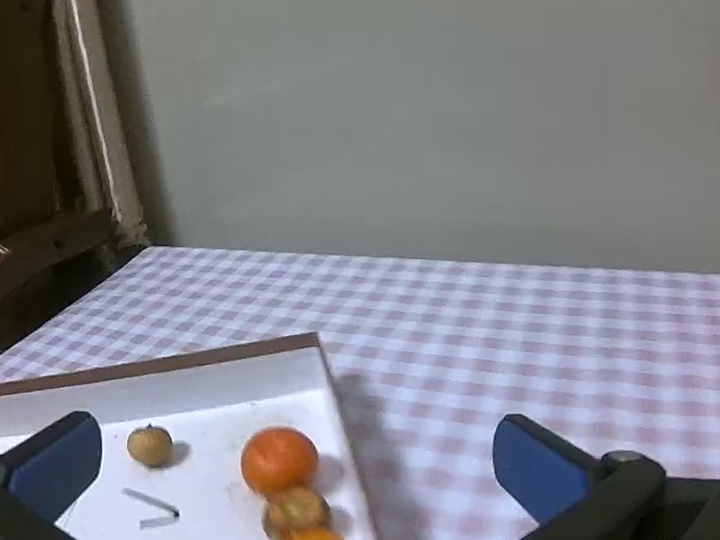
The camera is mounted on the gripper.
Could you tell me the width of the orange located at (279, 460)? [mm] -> 42
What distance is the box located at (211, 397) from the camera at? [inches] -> 16.1
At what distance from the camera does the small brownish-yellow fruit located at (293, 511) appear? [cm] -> 28.6
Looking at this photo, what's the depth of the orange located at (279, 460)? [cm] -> 31.1
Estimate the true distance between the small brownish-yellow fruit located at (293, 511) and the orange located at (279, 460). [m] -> 0.032
